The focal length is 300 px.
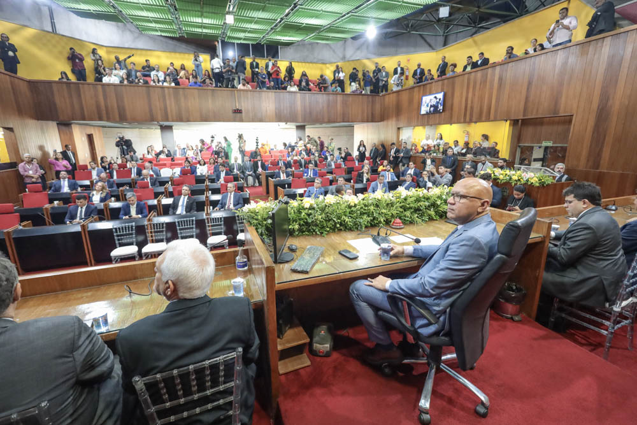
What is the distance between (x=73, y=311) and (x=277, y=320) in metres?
1.36

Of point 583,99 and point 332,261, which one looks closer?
point 332,261

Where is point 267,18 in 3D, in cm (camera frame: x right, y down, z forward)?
(-176, -664, 1022)

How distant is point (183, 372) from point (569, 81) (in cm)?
902

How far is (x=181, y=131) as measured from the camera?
14.4m

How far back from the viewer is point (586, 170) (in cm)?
643

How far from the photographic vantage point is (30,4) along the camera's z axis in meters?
10.3

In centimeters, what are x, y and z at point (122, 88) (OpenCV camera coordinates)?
(-642, -405, 977)

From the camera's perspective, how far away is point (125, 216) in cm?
530

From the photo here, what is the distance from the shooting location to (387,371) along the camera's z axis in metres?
2.19

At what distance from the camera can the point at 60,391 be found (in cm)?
107

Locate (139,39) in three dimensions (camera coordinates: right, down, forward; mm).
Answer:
(-8603, -8313, 14289)

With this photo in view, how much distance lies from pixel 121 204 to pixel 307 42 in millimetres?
14778

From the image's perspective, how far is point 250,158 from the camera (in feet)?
40.2

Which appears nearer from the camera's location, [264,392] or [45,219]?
[264,392]

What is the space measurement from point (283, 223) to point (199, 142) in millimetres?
13968

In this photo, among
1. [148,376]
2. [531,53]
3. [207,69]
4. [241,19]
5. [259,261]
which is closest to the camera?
[148,376]

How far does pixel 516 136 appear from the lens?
8.87 metres

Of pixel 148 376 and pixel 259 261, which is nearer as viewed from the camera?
pixel 148 376

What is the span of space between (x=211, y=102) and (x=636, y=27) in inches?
436

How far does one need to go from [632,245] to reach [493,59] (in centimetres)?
1094

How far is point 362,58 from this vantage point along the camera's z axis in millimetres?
16141

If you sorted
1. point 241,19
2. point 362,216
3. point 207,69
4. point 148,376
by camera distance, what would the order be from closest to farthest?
point 148,376 < point 362,216 < point 241,19 < point 207,69
